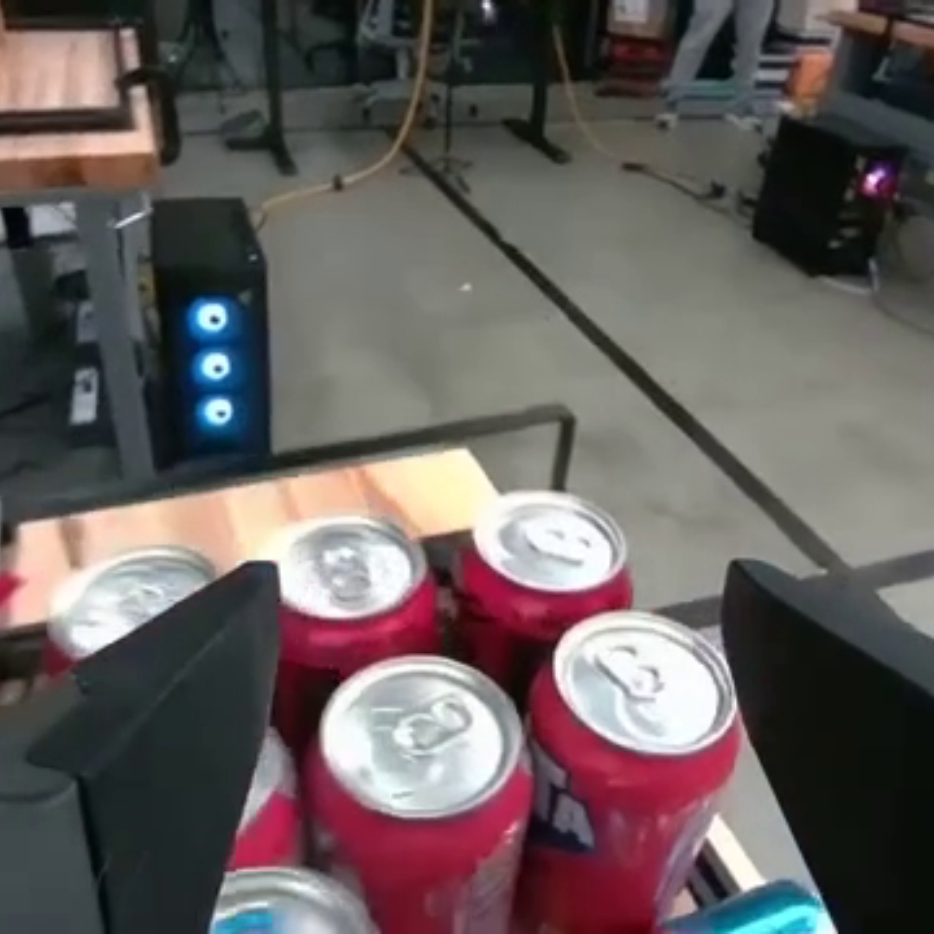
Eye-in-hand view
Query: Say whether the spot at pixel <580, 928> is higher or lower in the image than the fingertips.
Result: Lower.
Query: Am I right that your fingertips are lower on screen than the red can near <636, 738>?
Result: No.
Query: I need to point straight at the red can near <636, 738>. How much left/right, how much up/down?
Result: 1.8 inches right and 3.9 inches down.
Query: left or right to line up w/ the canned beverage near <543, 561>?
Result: Right.
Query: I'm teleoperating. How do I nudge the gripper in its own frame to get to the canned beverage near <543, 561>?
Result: 1.1 inches right, 3.1 inches down and 6.7 inches forward.
